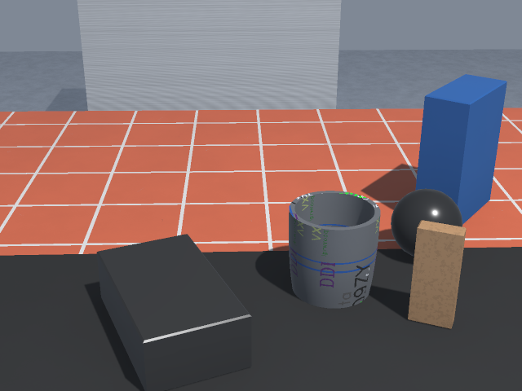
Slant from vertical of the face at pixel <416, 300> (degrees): 0 degrees
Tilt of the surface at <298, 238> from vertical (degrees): 1 degree
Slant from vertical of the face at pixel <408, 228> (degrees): 12 degrees
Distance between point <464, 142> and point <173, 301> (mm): 217 millimeters
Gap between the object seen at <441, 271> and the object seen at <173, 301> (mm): 92 millimeters
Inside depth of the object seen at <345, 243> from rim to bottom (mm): 45 millimeters
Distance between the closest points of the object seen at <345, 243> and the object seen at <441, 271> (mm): 24 millimeters
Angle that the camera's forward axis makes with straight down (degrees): 66 degrees
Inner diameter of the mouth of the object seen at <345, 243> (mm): 44 millimeters
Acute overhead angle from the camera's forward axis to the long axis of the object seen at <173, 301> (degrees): 24 degrees
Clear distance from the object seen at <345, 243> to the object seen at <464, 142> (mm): 81 millimeters
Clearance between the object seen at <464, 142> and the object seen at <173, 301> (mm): 164 millimeters
